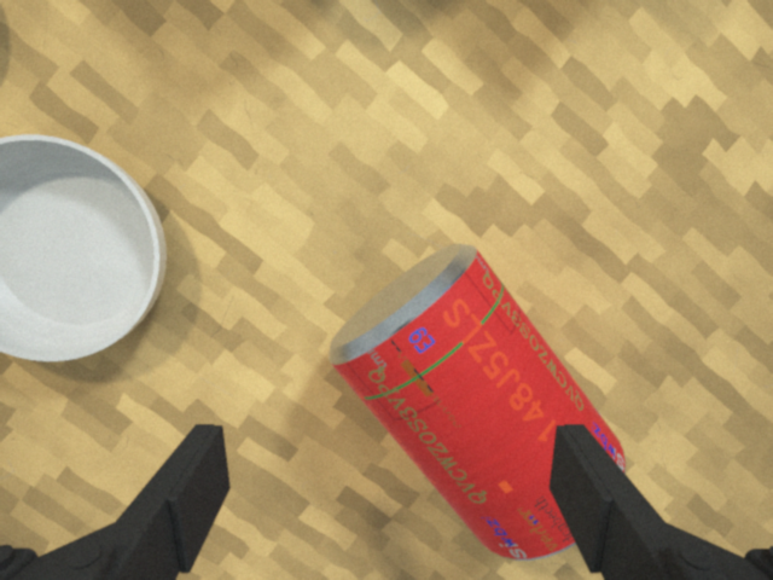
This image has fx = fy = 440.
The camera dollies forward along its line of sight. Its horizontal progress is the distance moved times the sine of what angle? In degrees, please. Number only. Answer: 8
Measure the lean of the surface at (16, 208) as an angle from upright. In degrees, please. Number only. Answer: 90
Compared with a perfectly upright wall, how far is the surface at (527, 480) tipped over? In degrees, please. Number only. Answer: 84
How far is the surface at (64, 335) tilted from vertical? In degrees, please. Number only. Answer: 42
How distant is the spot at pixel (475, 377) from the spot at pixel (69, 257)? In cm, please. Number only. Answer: 18.7
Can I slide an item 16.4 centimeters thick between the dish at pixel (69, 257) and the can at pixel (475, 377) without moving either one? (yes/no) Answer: No.
